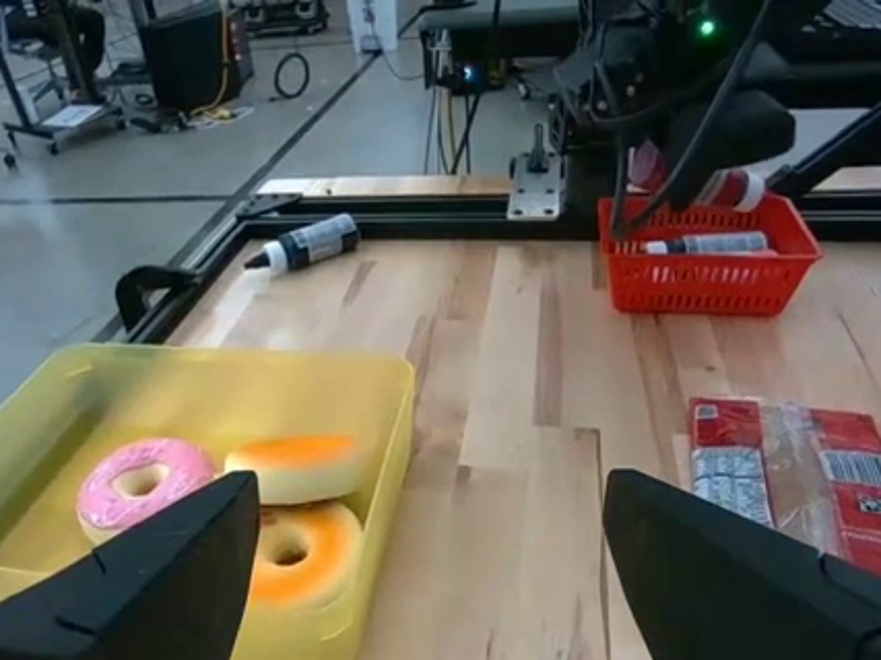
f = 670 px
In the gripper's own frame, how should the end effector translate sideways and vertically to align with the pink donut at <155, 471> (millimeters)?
146 millimetres to the left and 139 millimetres down
